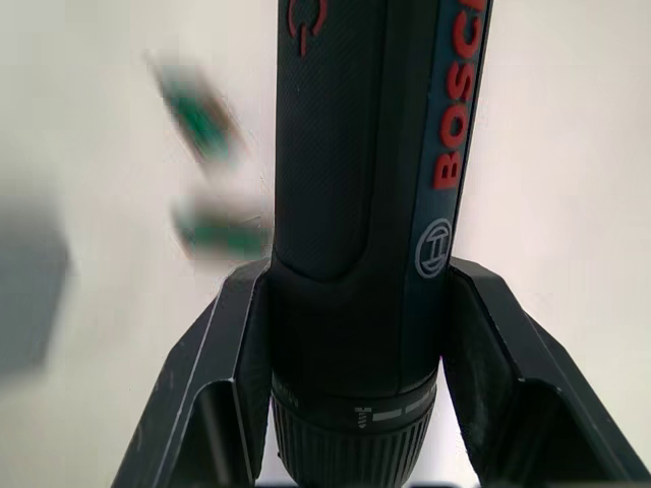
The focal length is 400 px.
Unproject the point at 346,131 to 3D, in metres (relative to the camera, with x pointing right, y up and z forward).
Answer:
(0.003, 0.018, 0.063)

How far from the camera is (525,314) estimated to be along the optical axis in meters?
0.067

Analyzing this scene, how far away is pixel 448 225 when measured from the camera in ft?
0.231

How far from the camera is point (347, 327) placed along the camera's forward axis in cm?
7.2

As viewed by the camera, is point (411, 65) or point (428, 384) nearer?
point (411, 65)

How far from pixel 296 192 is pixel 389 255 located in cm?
2.0

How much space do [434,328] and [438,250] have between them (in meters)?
0.017

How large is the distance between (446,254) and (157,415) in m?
0.054

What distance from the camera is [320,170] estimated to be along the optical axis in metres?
0.066

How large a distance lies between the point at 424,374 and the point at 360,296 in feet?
0.075

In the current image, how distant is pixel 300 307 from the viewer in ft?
0.242

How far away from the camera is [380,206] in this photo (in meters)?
0.064

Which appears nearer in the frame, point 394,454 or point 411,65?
point 411,65

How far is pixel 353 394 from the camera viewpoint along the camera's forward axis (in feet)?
0.250

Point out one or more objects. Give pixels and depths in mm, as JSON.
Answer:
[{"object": "electric screwdriver", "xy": [372, 182], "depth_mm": 63}]

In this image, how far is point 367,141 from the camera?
6.2cm

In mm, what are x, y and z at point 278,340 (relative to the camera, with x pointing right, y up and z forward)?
(-10, -20, 81)
